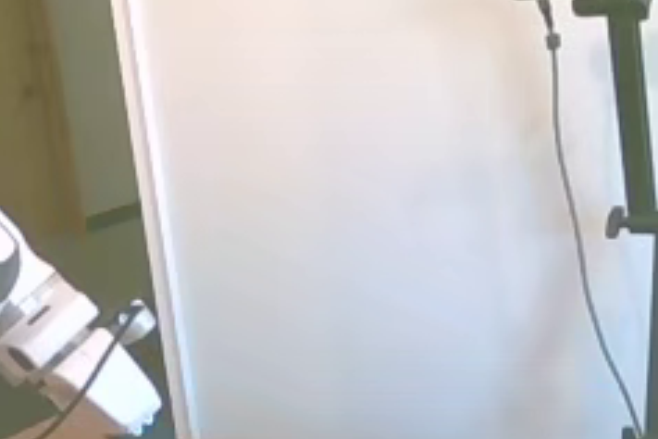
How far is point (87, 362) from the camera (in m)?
0.794
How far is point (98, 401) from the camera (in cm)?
78.9
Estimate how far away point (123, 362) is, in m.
0.798
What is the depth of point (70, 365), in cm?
79.3
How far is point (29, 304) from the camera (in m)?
0.838
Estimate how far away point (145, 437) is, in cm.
83.4
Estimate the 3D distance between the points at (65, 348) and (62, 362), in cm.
1.6
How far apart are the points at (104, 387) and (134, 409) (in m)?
0.028
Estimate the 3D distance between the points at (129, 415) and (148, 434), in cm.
4.8
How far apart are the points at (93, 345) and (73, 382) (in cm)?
3.0
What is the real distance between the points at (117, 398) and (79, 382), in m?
0.031
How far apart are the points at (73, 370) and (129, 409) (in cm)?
4.9
